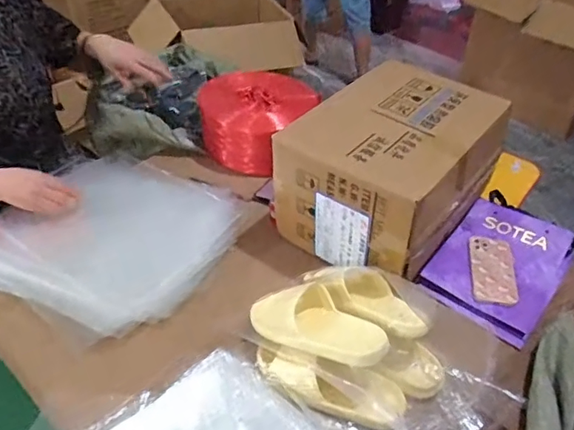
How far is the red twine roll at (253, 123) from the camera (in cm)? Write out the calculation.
Endpoints: (196, 100), (320, 100)
Actual size ≈ 28.9 cm
Apparent size = 320 - 196 = 124 px
Focal length ≈ 510 px
Distance from the camera = focal length × actual size / apparent size = 510 × 28.9 / 124 = 118.9 cm
